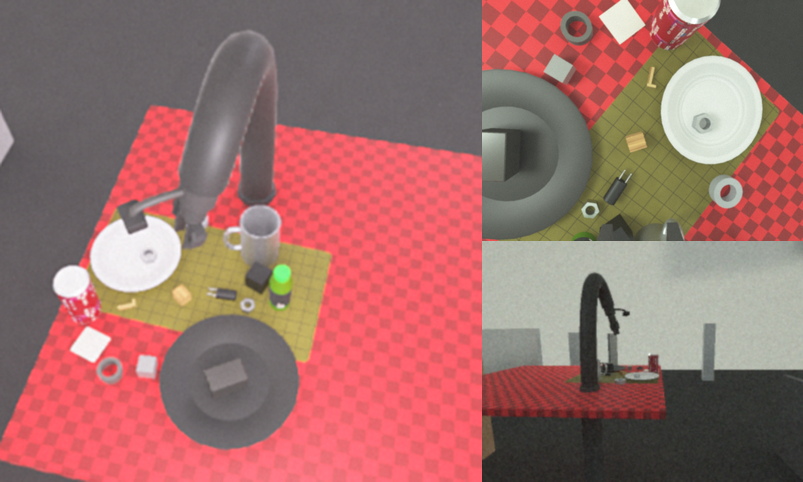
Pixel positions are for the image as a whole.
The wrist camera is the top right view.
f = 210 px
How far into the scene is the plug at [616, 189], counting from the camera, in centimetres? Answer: 34.3 cm.
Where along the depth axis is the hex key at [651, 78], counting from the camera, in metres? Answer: 0.353 m.
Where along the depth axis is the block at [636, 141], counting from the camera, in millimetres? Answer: 340 mm.
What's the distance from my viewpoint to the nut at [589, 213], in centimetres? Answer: 35.1 cm.
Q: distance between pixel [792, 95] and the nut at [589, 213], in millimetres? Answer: 1463 mm.
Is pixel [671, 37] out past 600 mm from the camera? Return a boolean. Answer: False
